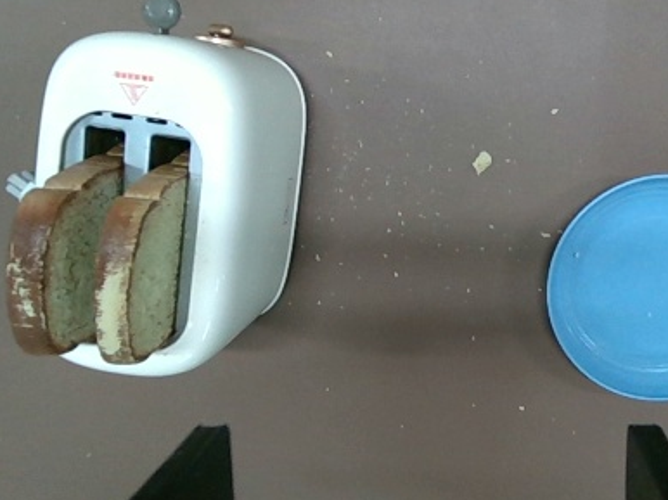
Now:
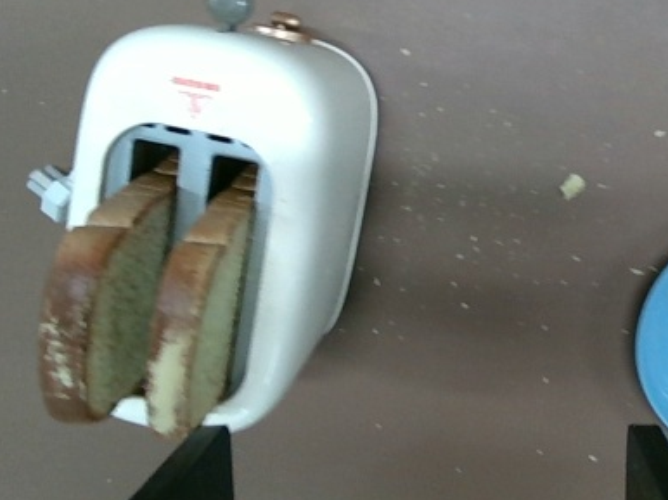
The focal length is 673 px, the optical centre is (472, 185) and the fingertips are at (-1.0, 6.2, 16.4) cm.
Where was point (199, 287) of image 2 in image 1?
[134, 229]
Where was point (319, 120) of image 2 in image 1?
[238, 101]
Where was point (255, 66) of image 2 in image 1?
[182, 60]
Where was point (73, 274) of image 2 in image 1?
[32, 223]
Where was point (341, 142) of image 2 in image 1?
[264, 124]
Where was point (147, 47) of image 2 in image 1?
[92, 49]
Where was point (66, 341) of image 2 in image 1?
[28, 278]
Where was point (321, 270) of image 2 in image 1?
[252, 233]
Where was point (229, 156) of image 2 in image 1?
[165, 135]
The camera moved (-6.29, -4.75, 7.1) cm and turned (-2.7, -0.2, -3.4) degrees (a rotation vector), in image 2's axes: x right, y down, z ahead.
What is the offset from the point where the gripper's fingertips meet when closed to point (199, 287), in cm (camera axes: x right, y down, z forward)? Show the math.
Match in image 1: (134, 229)
Lens distortion: small
Corrected for the turn = (134, 229) rotated by (2.7, 0.2, 3.4) degrees = (136, 177)
Parallax in y = 177 - 287 = -110 px
Pixels from centre = 177 - 185 = -8 px
Depth = (focal length × move down - pixels from centre × move ahead) / parallax = (673 × (-4.75) - (-8) × 7.1) / (-110) = (-3196.75 - (-56.8)) / (-110) = -3139.95 / (-110) = 28.5 cm
Right of the camera = (x - centre x) × depth / focal length = (199 - 472) × 28.5 / 673 = -11.6 cm
Down from the camera = (y - centre y) × depth / focal length = (287 - 185) × 28.5 / 673 = 4.3 cm
Offset = (right, down, depth) - fingertips = (-11.6, 4.3, 28.5) - (-1.0, 6.2, 16.4) = (-10.6, -1.9, 12.1) cm
If I closed now, would that point be between the fingertips? no
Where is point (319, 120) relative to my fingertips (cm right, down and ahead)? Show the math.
Match in image 1: (238, 101)
Lens distortion: small
Corrected for the turn = (238, 101) rotated by (2.7, 0.2, 3.4) degrees = (245, 55)
Parallax in x = 245 - 319 = -74 px
Pixels from centre = 245 - 472 = -227 px
Depth = (focal length × move right - pixels from centre × move ahead) / parallax = (673 × (-6.29) - (-227) × 7.1) / (-74) = (-4233.17 - (-1611.7)) / (-74) = -2621.47 / (-74) = 35.4 cm
Right of the camera = (x - centre x) × depth / focal length = (319 - 472) × 35.4 / 673 = -8.0 cm
Down from the camera = (y - centre y) × depth / focal length = (120 - 185) × 35.4 / 673 = -3.4 cm
Offset = (right, down, depth) - fingertips = (-8.0, -3.4, 35.4) - (-1.0, 6.2, 16.4) = (-7.0, -9.6, 19.0) cm
If I closed now, would that point be between the fingertips? no
